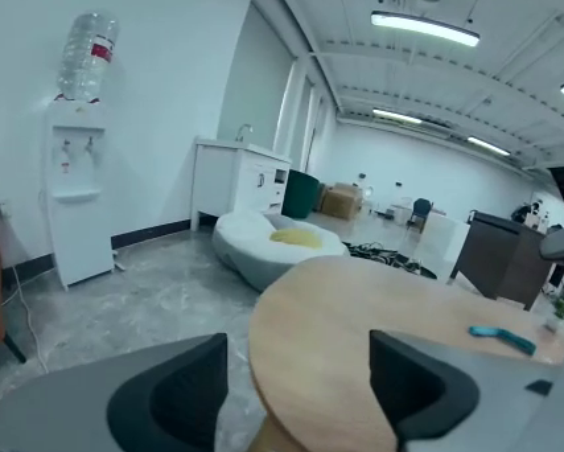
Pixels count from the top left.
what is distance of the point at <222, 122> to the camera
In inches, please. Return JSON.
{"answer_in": 75.8}
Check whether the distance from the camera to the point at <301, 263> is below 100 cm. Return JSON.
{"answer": true}
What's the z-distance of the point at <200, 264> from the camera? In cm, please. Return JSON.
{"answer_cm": 119.5}
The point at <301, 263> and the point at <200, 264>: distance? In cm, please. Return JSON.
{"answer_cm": 95.7}
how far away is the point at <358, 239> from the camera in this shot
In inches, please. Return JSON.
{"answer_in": 96.5}
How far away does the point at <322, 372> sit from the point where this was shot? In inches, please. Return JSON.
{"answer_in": 7.0}
